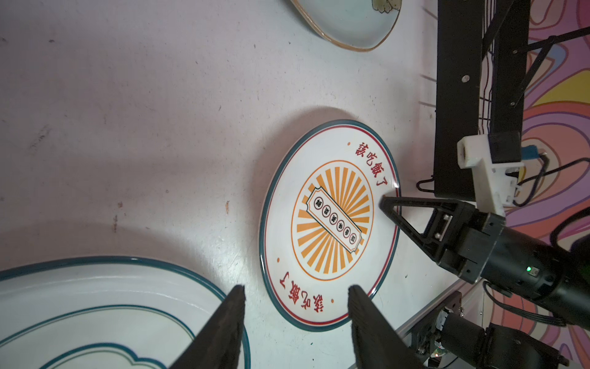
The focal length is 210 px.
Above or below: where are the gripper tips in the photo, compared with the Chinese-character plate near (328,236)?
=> below
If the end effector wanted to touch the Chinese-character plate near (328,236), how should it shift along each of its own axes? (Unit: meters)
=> 0.035 m right, 0.062 m down, 0.111 m forward
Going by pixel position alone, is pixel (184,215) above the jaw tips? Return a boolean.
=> true
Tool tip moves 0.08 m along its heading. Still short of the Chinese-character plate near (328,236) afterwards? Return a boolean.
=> true
